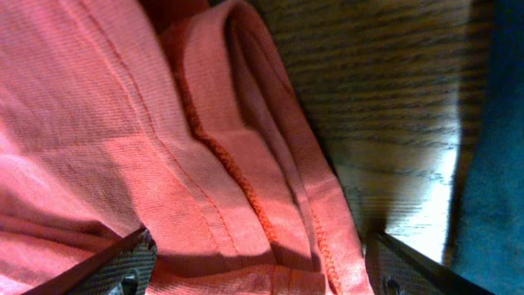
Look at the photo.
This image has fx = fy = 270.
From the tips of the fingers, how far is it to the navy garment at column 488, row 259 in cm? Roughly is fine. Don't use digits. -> seven centimetres
